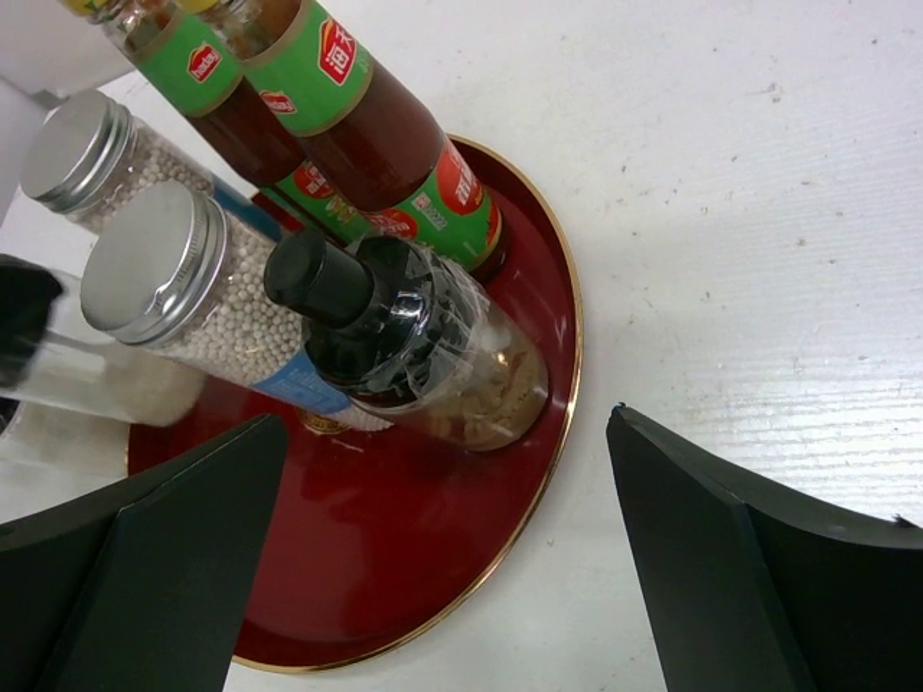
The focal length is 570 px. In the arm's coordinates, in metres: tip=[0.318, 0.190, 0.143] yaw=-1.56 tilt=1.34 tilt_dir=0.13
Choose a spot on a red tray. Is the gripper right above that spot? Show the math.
Red tray: pixel (395, 522)
Going straight down, the gripper lands at: (582, 499)
Error right in the picture ≈ -0.093 m
Error up in the picture ≈ -0.004 m
Picture right, in the arm's axes = (cos(yaw), sin(yaw)) = (cos(-1.56), sin(-1.56)) = (0.011, -1.000)
Picture up, in the arm's axes = (-sin(yaw), cos(yaw)) = (1.000, 0.011)
Move = error right * picture right + error up * picture up = -0.093 * (0.011, -1.000) + (-0.004) * (1.000, 0.011) = (-0.005, 0.093) m
Target = tip + move = (0.318, 0.190) + (-0.005, 0.093) = (0.313, 0.283) m
Length of the move = sqrt((-0.005)^2 + 0.093^2) = 0.093 m
Lined up (within 0.02 m)? 0.093 >= 0.02, so no
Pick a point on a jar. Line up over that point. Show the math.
Jar: pixel (175, 267)
Going straight down, the gripper lands at: (582, 499)
Error right in the picture ≈ -0.076 m
Error up in the picture ≈ 0.053 m
Picture right, in the arm's axes = (cos(yaw), sin(yaw)) = (cos(-1.56), sin(-1.56)) = (0.011, -1.000)
Picture up, in the arm's axes = (-sin(yaw), cos(yaw)) = (1.000, 0.011)
Move = error right * picture right + error up * picture up = -0.076 * (0.011, -1.000) + 0.053 * (1.000, 0.011) = (0.052, 0.077) m
Target = tip + move = (0.318, 0.190) + (0.052, 0.077) = (0.370, 0.267) m
Length of the move = sqrt(0.052^2 + 0.077^2) = 0.093 m
Lined up to begin with (within 0.02 m)? 0.093 >= 0.02, so no
